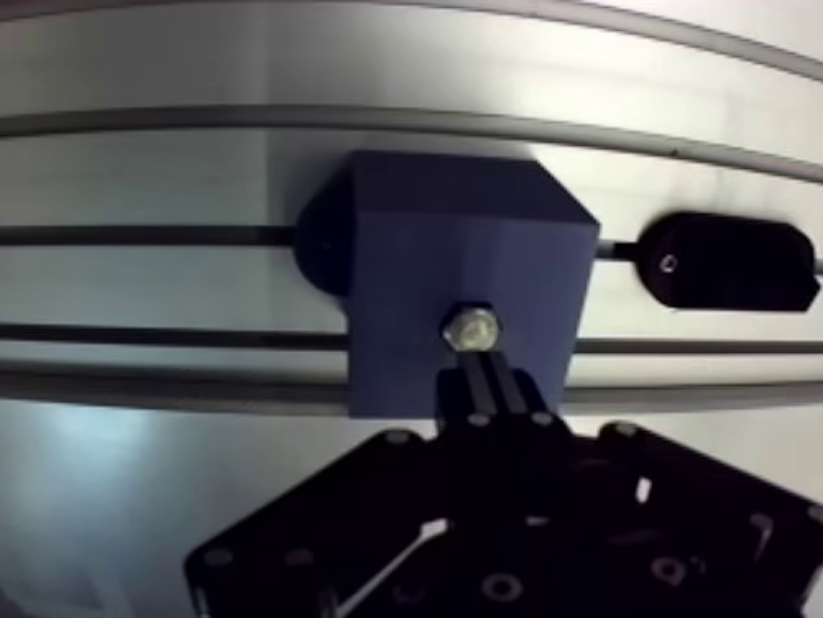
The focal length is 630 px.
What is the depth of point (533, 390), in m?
0.160
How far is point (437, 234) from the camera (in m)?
0.183
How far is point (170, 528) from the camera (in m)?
0.325
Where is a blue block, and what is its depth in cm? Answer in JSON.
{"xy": [416, 247], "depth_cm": 18.4}
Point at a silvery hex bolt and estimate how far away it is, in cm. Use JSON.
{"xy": [470, 326], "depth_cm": 19.4}
